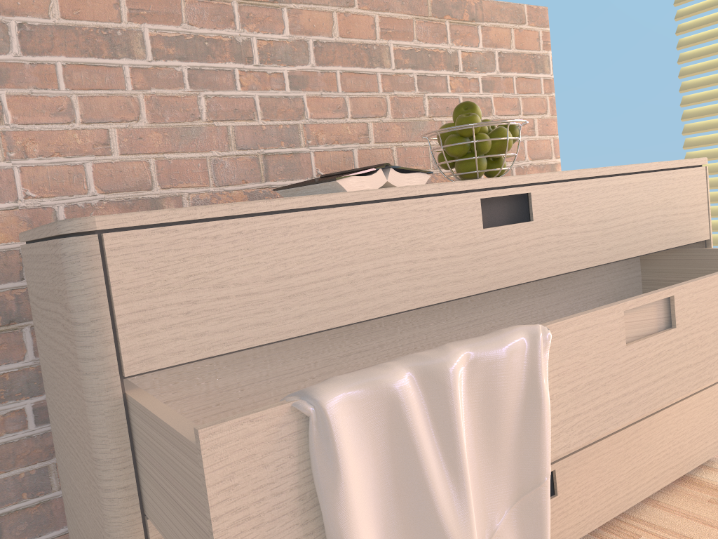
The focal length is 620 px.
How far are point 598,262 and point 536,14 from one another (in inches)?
34.2

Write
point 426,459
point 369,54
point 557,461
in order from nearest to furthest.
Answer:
point 426,459 < point 557,461 < point 369,54

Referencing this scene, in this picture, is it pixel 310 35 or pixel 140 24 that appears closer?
pixel 140 24

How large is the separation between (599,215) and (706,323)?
0.27 meters

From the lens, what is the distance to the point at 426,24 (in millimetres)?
1403

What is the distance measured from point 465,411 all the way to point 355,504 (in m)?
0.14

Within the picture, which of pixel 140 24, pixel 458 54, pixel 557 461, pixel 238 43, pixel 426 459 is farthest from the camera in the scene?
pixel 458 54

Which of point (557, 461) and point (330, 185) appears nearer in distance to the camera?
point (330, 185)

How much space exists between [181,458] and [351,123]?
936 millimetres

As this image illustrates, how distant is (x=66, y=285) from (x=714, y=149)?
294 cm

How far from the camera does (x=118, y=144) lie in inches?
40.9

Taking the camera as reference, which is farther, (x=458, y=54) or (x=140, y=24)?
(x=458, y=54)

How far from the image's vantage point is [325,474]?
1.57 ft

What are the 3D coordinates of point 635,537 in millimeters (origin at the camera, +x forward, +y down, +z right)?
(1029, 444, 458)

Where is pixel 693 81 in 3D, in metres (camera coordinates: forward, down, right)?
(2.82, -0.85, 1.52)

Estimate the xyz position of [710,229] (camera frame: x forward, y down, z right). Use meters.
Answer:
(1.22, -0.08, 0.69)

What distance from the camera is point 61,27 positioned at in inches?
38.9

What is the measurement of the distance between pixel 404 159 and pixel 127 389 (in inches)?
35.2

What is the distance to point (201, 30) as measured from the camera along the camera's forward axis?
1.12 m

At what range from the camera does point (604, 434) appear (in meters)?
1.04

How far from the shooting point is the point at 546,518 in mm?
624

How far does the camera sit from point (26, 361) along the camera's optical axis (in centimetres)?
97

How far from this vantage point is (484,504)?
593 millimetres
